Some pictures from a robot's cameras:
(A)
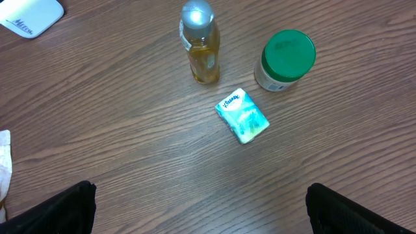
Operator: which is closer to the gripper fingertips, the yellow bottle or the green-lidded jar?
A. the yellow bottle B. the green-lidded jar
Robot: A.
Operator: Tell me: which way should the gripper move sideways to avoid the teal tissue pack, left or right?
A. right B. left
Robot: B.
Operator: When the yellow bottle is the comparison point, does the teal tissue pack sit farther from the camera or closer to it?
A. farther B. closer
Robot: A.
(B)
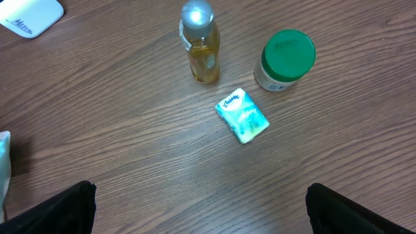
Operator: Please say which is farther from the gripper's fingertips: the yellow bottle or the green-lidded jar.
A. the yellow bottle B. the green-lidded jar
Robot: B.
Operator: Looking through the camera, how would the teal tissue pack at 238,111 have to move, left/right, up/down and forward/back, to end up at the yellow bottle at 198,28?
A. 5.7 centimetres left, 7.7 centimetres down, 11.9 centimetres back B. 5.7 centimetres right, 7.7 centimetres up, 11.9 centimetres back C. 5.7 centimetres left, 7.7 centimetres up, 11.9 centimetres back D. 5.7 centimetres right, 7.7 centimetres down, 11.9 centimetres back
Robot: C.
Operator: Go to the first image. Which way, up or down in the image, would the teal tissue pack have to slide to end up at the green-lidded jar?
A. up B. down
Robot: A.
